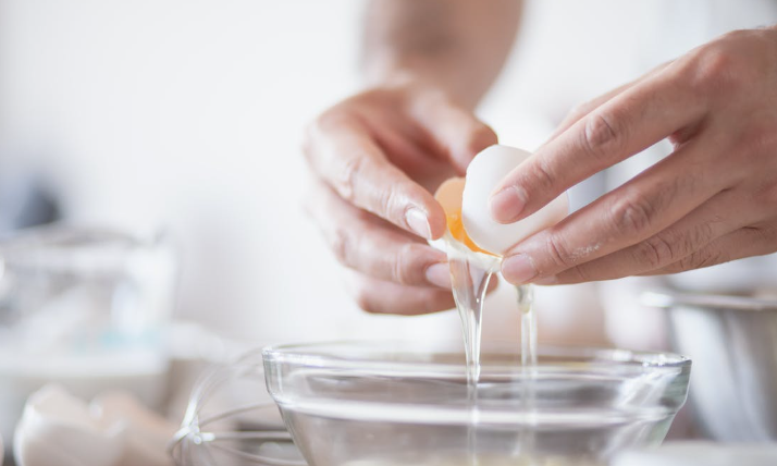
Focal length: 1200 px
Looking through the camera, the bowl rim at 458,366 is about 471 mm away.
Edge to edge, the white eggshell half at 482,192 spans 43 mm.
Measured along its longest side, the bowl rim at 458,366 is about 164 mm.
